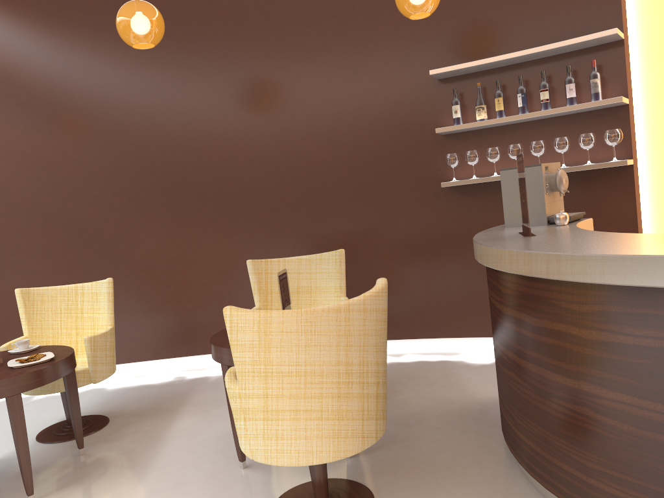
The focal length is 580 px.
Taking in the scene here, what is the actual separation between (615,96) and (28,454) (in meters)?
4.31

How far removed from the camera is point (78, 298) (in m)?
4.31

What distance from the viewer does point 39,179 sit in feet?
17.1

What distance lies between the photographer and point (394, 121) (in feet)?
15.8

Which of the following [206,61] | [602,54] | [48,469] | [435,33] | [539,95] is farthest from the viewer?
[206,61]

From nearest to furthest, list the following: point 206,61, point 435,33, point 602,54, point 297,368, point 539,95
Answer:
point 297,368
point 602,54
point 539,95
point 435,33
point 206,61

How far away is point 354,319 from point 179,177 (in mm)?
3411

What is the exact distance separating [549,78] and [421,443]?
2831mm

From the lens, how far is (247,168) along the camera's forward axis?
5130 millimetres

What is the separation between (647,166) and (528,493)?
3.28 m

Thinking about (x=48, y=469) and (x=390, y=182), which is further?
(x=390, y=182)

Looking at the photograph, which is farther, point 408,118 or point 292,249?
point 292,249

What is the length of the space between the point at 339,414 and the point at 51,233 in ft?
13.2

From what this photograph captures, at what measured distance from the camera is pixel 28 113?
5156 millimetres

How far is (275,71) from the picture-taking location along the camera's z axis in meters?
5.01

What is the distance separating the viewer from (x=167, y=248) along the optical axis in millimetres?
5255

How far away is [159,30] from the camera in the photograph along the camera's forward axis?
3.64m

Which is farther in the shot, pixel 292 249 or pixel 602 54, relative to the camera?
pixel 292 249

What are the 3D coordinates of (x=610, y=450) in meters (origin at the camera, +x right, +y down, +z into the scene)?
(0.98, 0.71, 2.02)

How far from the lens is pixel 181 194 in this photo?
17.1 ft

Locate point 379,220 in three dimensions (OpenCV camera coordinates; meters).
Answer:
(0.41, -0.25, 4.95)

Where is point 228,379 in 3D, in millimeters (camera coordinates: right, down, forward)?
(-444, 559, 2471)

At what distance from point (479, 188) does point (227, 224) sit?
2.23 m
